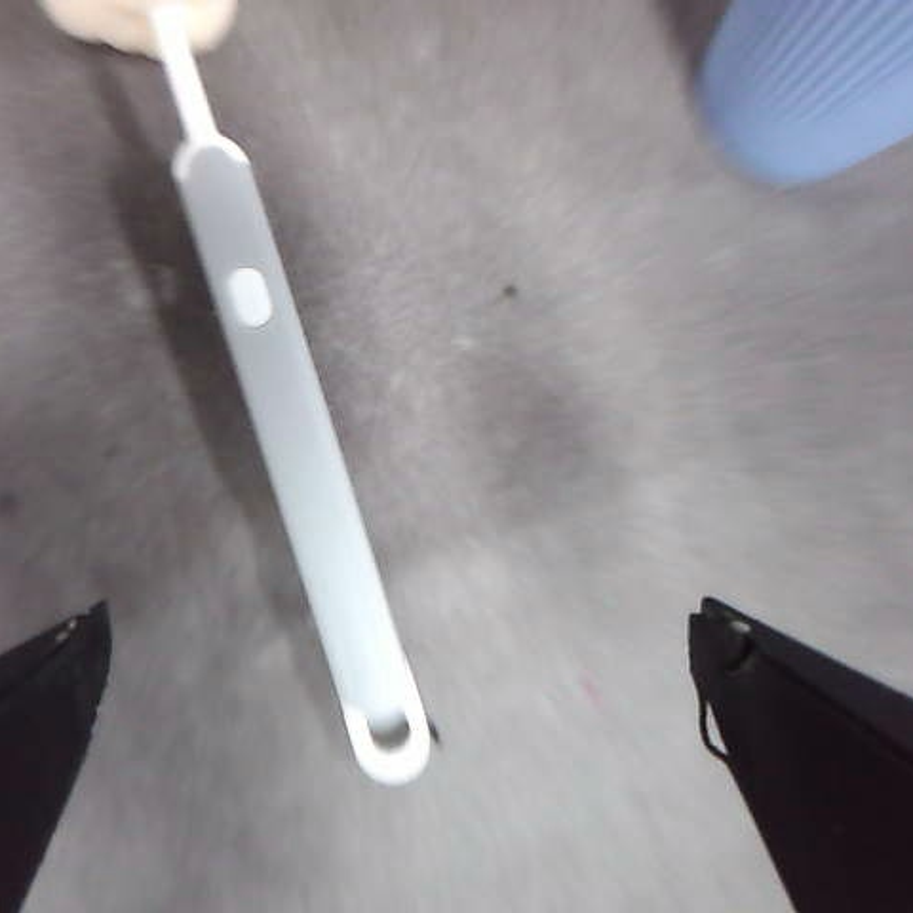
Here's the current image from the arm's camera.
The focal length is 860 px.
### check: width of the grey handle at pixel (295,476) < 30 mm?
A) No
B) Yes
B)

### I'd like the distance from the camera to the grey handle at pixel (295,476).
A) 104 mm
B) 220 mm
B)

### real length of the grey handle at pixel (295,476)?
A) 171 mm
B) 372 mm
A)

